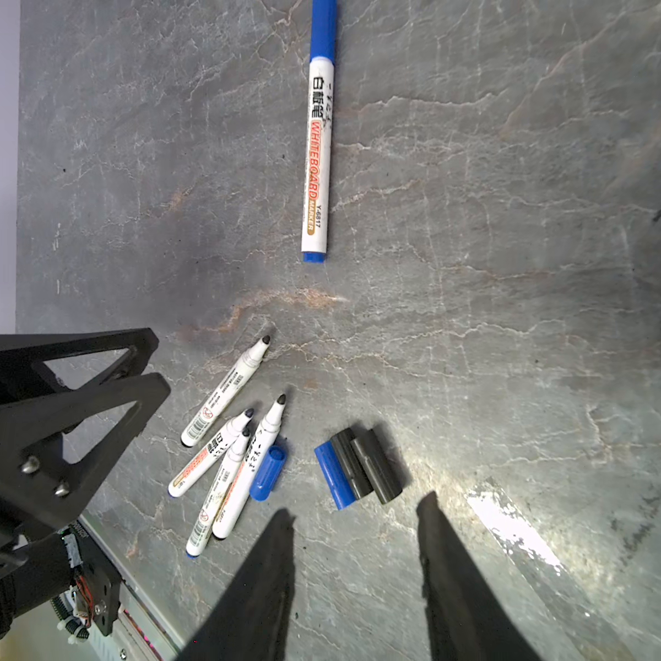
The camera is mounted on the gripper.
Should the arm shift up or down, in the image from its camera, to be aimed at the pen at pixel column 315, row 70?
A) up
B) down
A) up
For the next grasp on the pen at pixel column 315, row 70, shift left or shift right?
A) left
B) right
A) left
Where along the depth axis is the pen at pixel column 315, row 70, counting from the camera?
A) 0.202m
B) 0.404m
A) 0.202m
How far do the fingertips need to slide left or right to match up with the blue cap at pixel column 341, row 492?
0.007m left.
